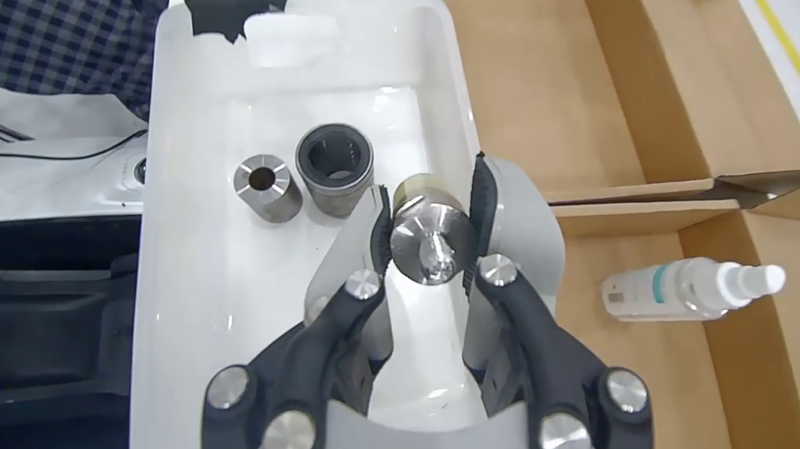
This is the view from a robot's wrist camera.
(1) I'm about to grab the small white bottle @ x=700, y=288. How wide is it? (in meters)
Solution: roughly 0.04 m
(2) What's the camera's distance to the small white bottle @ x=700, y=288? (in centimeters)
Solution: roughly 22 cm
